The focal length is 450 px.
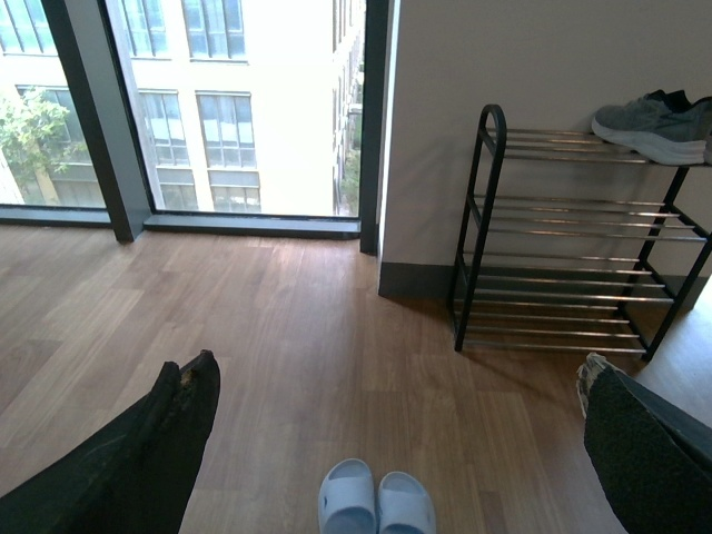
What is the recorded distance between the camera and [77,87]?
46.53 inches

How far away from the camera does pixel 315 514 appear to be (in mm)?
659

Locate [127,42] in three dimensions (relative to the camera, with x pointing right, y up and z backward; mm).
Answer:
(-669, 674, -1290)

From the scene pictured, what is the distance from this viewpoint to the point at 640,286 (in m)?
1.048

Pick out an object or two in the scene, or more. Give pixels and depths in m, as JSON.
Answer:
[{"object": "slides", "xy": [405, 504], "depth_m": 0.633}]

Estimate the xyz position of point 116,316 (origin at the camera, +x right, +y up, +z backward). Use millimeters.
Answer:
(-561, -103, -1036)

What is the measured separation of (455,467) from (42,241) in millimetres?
1344

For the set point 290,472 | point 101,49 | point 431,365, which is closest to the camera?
point 290,472

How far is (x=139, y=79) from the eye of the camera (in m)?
1.373

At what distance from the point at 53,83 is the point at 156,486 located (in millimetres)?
1731

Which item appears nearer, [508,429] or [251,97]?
[508,429]

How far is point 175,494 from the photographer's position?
0.081 metres

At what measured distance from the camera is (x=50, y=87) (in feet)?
4.599

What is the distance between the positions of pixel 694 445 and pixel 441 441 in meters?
0.742

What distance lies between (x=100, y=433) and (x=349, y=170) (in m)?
1.438

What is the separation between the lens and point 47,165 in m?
1.541

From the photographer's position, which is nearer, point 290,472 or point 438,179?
point 290,472

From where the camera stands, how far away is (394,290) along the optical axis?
1122mm
